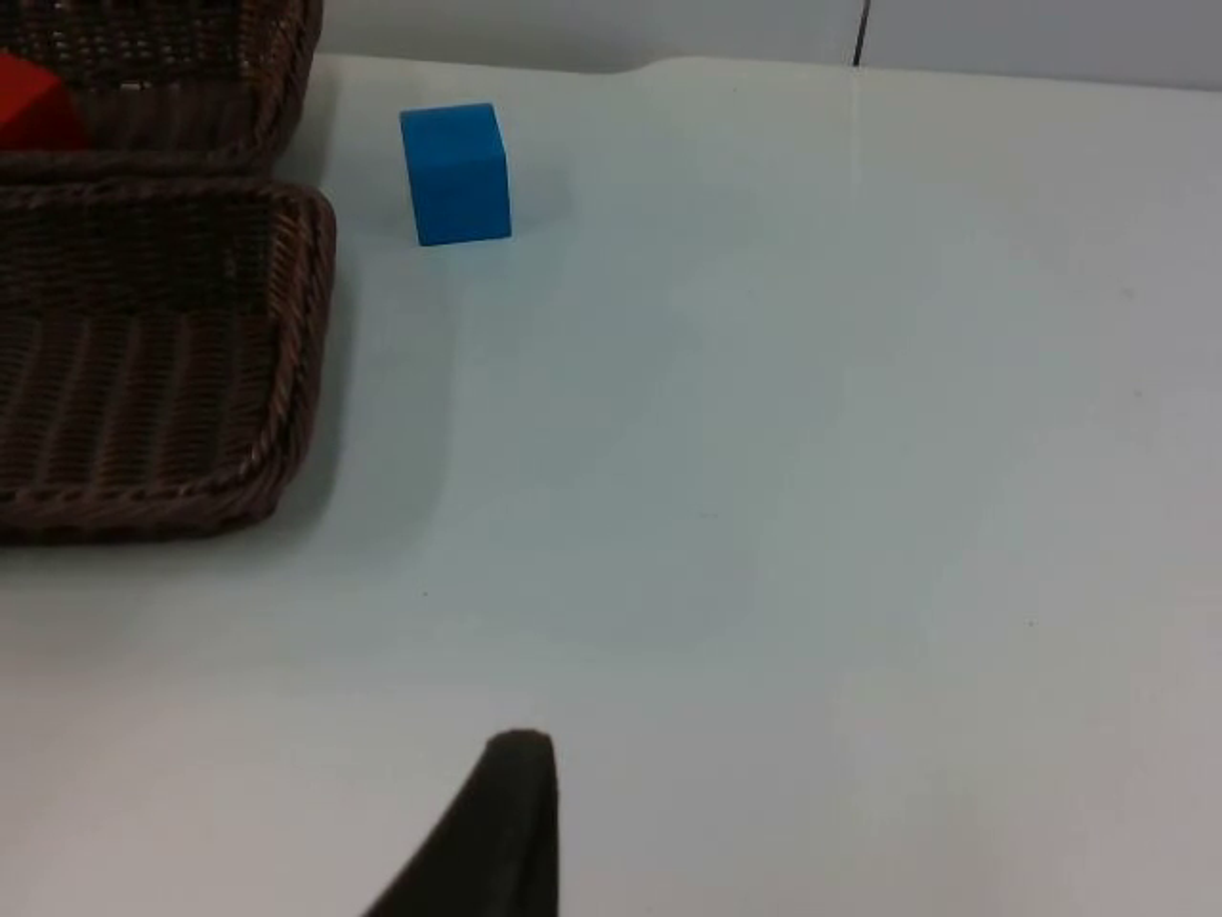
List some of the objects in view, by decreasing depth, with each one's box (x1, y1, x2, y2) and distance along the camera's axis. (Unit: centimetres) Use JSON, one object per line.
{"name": "brown wicker basket", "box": [0, 0, 323, 183], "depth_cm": 67.8}
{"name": "blue cube", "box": [401, 103, 512, 246], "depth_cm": 57.7}
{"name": "brown wicker basket", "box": [0, 180, 334, 543], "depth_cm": 54.2}

